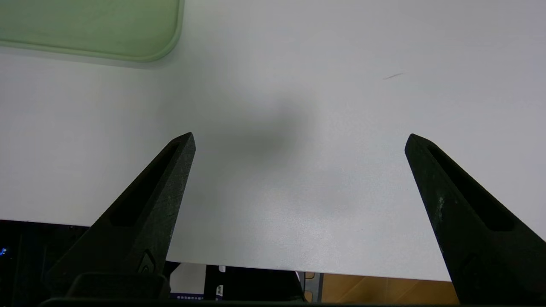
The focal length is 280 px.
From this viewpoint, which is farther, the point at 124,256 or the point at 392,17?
the point at 392,17

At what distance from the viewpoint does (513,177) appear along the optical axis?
26.1 cm

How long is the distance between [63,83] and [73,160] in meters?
0.07

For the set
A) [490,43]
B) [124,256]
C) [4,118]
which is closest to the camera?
[124,256]

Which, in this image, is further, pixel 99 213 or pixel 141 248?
pixel 99 213

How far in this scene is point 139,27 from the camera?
237 millimetres

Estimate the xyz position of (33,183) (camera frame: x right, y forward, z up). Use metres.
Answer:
(-0.203, 0.230, -0.023)

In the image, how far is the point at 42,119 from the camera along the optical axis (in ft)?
0.76

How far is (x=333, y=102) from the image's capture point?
0.819ft

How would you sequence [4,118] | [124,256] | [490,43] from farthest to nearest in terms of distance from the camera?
[490,43] > [4,118] > [124,256]

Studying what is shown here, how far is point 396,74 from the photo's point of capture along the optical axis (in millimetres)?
254

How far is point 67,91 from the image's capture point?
0.764 feet

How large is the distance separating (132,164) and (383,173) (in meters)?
0.22

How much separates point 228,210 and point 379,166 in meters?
0.14

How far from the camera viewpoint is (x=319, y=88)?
0.817ft

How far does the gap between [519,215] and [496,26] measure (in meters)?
0.18

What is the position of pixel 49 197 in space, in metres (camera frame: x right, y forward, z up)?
(-0.190, 0.231, -0.035)

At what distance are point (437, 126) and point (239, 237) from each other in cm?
20.8

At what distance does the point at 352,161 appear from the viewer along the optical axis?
9.86 inches

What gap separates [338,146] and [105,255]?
212 millimetres

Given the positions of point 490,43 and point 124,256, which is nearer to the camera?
point 124,256

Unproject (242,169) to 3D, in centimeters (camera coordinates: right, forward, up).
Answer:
(-2.9, 24.3, -1.2)

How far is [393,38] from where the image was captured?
0.836 feet
